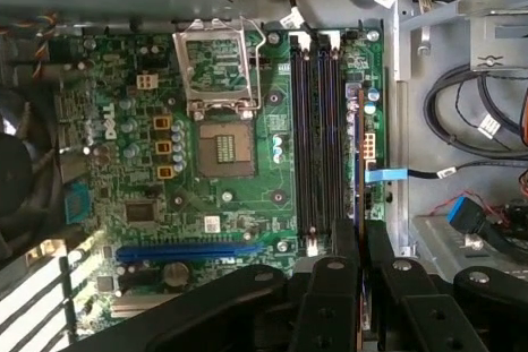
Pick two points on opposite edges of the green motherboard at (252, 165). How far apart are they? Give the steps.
Physical span: about 23.1 cm
Edge pixels: (72, 185), (384, 152)
Apparent span = sqrt((384 - 72)^2 + (185 - 152)^2) = 314 px
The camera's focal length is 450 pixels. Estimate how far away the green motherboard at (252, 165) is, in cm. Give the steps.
Distance from the camera = focal length * physical span / apparent span = 450 * 23.1 / 314 = 33.1 cm
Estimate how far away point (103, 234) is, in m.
0.339
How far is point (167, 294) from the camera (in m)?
0.342
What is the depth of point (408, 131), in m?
0.351
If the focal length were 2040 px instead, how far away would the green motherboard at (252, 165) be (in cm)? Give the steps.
Distance from the camera = focal length * physical span / apparent span = 2040 * 23.1 / 314 = 150.1 cm
